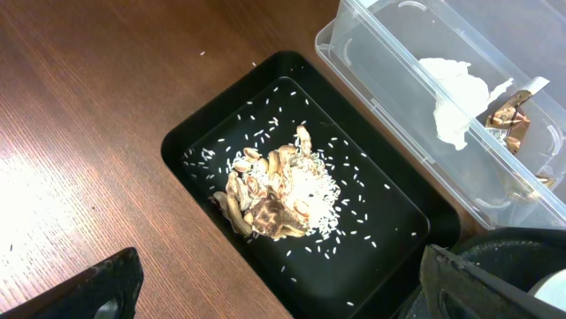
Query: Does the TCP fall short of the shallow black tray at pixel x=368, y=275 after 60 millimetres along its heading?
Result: yes
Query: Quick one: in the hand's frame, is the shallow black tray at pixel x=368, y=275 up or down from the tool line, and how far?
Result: down by 172 millimetres
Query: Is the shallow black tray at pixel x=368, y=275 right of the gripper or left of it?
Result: right
